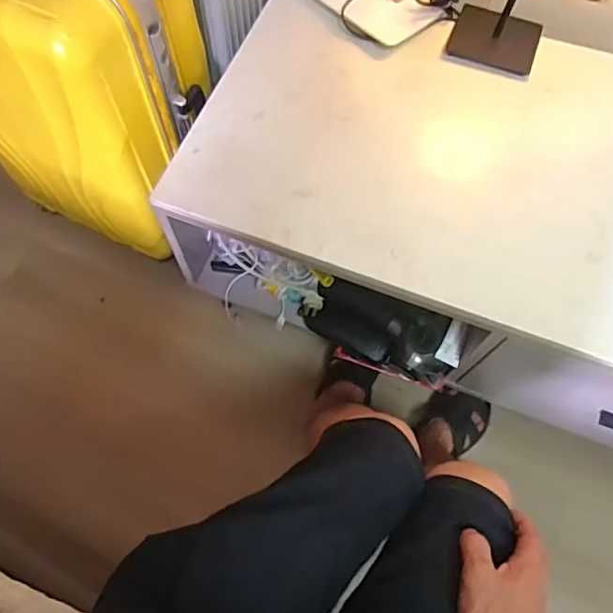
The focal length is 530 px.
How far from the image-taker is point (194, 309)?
3.437 ft

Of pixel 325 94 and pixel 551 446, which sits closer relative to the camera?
pixel 325 94

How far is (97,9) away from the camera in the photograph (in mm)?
594

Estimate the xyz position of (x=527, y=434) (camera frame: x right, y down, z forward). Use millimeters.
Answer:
(432, 248, 1085)

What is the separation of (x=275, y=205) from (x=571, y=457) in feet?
2.478

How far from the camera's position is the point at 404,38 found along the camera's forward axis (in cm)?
79.3

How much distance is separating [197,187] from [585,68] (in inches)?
23.45

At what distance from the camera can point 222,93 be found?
0.776 meters

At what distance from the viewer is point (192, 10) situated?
75.0 cm

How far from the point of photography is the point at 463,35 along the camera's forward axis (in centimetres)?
81.5

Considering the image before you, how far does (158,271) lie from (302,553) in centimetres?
73.0

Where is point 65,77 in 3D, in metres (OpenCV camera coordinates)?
(-0.301, -0.287, 0.626)

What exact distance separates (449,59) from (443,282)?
1.196 ft

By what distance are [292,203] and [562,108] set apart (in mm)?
411

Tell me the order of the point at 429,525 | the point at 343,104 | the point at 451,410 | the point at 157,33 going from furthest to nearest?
the point at 451,410 > the point at 343,104 > the point at 157,33 > the point at 429,525

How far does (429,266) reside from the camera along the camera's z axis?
2.227 ft

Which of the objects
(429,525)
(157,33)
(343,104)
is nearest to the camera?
(429,525)

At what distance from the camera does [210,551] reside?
18.52 inches

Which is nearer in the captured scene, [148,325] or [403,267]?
[403,267]

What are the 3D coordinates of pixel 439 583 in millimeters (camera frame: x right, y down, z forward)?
(122, 255, 511)

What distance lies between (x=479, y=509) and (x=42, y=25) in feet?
2.335

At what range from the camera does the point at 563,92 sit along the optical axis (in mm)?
771
